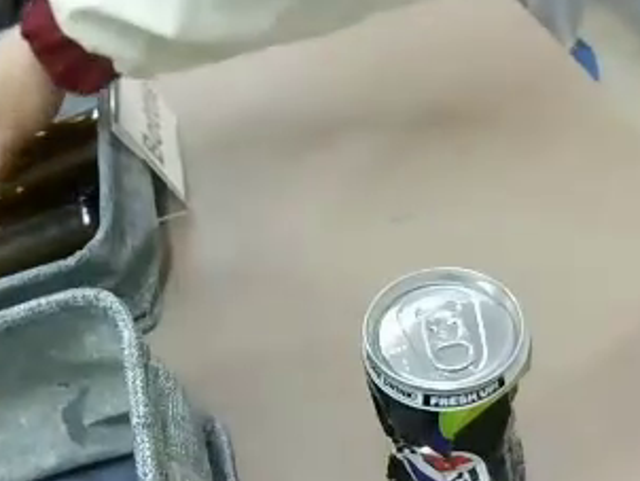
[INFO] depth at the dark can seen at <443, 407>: 23.4 centimeters.
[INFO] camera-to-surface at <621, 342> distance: 38.3 centimeters.
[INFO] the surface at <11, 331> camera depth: 31.3 centimeters.
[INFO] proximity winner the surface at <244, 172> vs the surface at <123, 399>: The surface at <123, 399>.
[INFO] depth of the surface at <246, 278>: 45.6 centimeters.
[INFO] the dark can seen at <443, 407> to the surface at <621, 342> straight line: 19.2 centimeters.
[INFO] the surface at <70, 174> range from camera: 47.0 centimeters.
